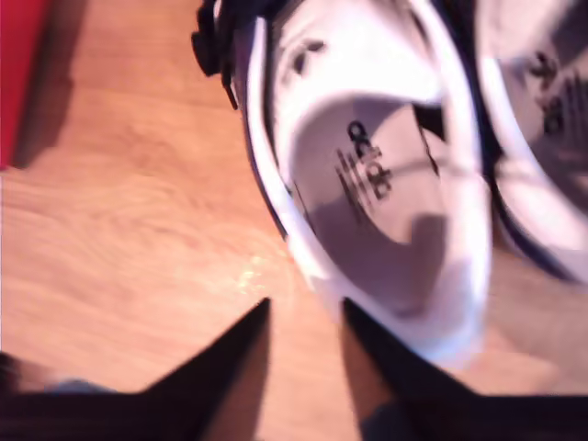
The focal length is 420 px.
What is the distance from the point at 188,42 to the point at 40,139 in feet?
0.380

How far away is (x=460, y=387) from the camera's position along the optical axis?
0.263ft

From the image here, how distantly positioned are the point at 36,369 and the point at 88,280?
0.072m

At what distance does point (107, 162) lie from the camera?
0.258 m

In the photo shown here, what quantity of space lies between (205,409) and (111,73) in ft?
0.799

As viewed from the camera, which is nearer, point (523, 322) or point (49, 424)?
point (49, 424)

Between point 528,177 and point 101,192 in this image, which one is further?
point 101,192

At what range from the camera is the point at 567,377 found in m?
0.199

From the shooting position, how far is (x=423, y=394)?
0.077 m

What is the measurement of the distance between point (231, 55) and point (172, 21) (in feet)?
0.323

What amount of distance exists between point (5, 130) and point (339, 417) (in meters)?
0.262

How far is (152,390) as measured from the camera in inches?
3.15

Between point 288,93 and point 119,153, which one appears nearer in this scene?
point 288,93

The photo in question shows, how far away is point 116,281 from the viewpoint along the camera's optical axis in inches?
10.12

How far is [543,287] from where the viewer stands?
0.663 ft

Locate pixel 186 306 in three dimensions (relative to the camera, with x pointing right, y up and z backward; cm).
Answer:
(-6.7, -5.1, -24.7)

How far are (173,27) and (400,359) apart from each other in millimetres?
232

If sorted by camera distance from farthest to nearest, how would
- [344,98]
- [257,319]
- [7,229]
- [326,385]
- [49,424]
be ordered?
[7,229] → [326,385] → [344,98] → [257,319] → [49,424]

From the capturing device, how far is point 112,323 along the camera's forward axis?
0.846ft

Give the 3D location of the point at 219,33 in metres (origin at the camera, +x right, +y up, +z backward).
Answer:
(-0.034, 0.079, -0.177)

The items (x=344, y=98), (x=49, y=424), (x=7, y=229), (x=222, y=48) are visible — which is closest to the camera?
(x=49, y=424)

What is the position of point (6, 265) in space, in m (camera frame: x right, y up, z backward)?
(-0.192, -0.030, -0.275)

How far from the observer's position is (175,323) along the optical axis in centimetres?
24.8
